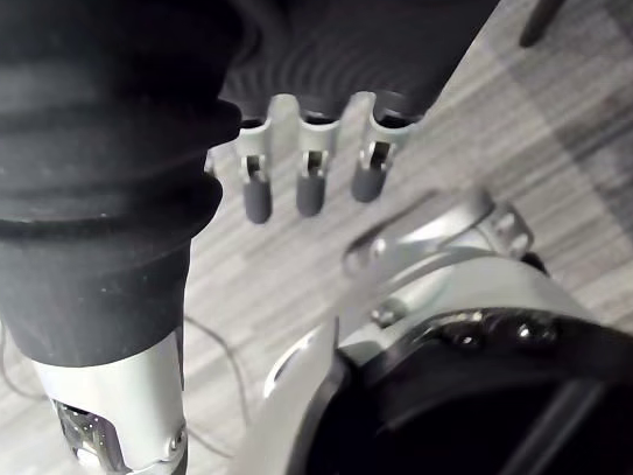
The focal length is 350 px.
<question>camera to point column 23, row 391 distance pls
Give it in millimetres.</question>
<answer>701mm</answer>
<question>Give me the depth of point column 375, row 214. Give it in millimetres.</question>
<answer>601mm</answer>
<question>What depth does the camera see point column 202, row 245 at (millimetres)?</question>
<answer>651mm</answer>
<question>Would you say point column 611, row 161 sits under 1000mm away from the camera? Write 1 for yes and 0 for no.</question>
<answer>1</answer>
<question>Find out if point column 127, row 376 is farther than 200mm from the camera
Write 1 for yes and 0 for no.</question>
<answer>0</answer>
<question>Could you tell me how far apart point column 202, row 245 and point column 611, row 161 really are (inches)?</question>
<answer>26.1in</answer>
